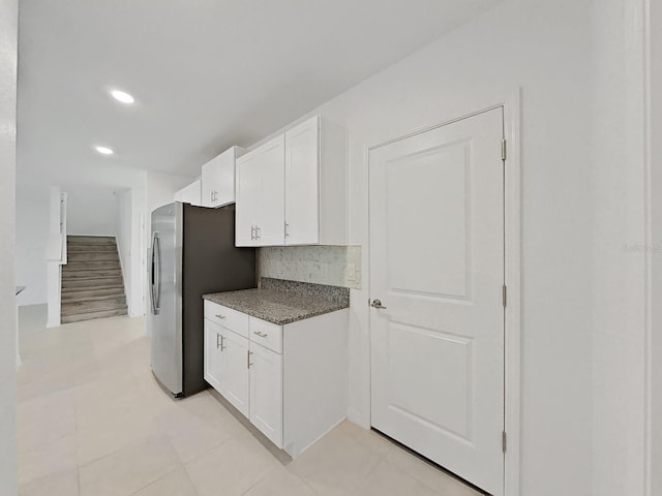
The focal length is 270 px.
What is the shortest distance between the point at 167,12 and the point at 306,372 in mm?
2149

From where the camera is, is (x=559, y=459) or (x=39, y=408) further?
(x=39, y=408)

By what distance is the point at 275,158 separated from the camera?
214 centimetres

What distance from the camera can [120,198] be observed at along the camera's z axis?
658 centimetres

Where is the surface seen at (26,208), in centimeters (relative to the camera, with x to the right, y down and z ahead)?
(-725, -95, 633)

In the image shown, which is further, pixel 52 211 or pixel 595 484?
pixel 52 211

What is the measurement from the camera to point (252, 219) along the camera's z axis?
239cm

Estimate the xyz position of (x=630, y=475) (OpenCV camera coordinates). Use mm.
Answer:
(844, 643, 750)

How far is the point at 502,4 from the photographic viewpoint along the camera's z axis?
4.29ft

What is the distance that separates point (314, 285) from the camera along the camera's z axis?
2.31 metres

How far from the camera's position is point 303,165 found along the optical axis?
1.90 meters

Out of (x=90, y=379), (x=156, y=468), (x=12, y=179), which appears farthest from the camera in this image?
(x=90, y=379)

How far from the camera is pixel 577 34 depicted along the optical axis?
1.11m

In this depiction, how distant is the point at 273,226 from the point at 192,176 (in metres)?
3.21

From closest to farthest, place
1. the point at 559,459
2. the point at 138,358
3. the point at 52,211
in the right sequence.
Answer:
the point at 559,459 → the point at 138,358 → the point at 52,211

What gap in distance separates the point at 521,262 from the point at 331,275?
1287 mm

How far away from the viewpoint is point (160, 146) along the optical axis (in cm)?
317

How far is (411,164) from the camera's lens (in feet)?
5.38

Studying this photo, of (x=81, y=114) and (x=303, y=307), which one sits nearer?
(x=303, y=307)

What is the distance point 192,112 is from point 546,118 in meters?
2.57

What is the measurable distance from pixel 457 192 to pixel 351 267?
90 cm

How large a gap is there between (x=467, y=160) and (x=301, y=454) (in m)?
1.98

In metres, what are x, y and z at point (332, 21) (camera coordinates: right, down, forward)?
(0.01, -1.22, 1.43)
